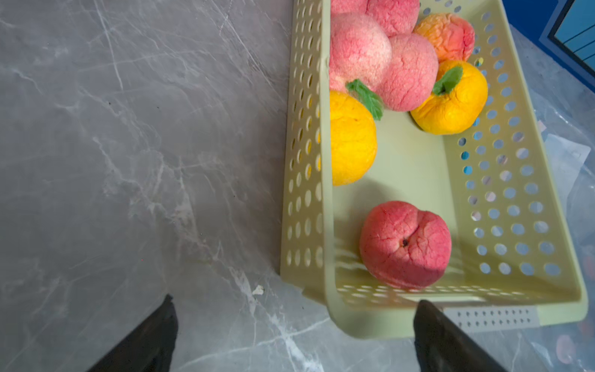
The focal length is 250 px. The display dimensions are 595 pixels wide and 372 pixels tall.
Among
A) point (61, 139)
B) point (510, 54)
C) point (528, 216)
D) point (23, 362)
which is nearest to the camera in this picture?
point (23, 362)

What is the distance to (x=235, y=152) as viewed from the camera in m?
0.187

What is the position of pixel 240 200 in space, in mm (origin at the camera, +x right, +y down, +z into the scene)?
(-41, 9, 181)

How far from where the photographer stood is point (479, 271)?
0.238 meters

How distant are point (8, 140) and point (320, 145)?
0.170 metres

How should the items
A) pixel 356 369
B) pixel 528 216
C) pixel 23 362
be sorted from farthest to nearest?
pixel 528 216
pixel 356 369
pixel 23 362

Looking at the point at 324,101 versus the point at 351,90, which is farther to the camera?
the point at 351,90

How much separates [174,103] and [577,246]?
20.74 inches

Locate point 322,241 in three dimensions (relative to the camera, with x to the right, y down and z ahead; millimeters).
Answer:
(11, 23, 113)

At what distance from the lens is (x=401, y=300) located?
13.7cm

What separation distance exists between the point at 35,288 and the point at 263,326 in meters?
0.122

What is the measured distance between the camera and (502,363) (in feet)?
0.818

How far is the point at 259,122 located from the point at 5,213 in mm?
151

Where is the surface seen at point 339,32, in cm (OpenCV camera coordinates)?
(3.0, -10.1, 17.1)

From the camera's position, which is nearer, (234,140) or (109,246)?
(109,246)

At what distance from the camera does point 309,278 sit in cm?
12.5

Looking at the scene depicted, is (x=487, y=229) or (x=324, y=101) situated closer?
(x=324, y=101)

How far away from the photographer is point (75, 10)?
0.538 ft

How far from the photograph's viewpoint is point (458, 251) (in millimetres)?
255

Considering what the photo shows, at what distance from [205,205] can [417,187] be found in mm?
198

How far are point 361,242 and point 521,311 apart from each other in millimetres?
95

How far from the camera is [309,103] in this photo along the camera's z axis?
0.149m

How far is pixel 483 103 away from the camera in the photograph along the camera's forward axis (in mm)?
240
